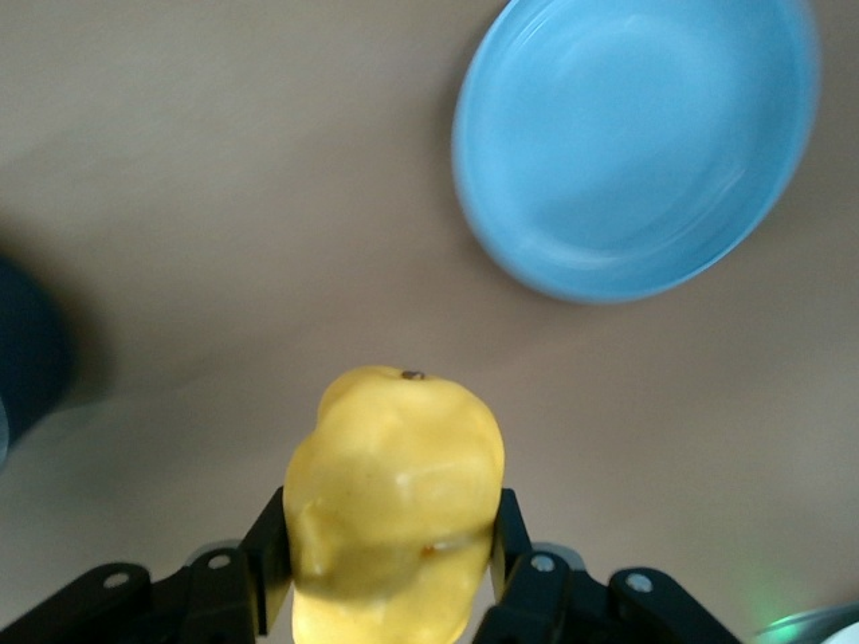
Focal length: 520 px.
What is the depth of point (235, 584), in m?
0.107
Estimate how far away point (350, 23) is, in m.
0.289
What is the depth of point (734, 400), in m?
0.398
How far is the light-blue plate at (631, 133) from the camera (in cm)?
30.2
